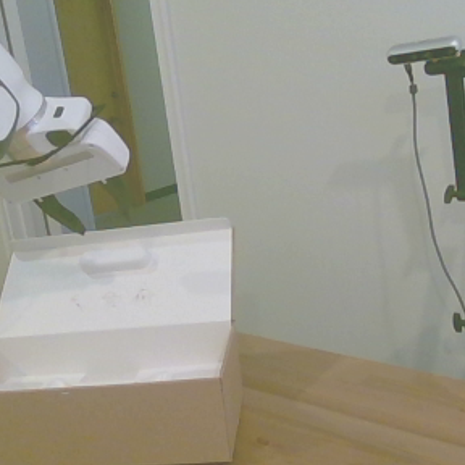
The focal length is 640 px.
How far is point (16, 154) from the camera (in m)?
0.797
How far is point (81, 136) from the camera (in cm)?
78.4
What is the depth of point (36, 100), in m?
0.782
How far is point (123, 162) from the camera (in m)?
0.829
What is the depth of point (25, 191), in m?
0.884
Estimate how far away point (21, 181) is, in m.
0.870
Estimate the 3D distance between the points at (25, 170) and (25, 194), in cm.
4.5
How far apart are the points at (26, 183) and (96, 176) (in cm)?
10.1
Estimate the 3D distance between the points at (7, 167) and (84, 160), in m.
0.109
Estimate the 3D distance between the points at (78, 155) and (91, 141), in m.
0.043
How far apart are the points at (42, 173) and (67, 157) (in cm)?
4.8
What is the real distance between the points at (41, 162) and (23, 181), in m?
0.064
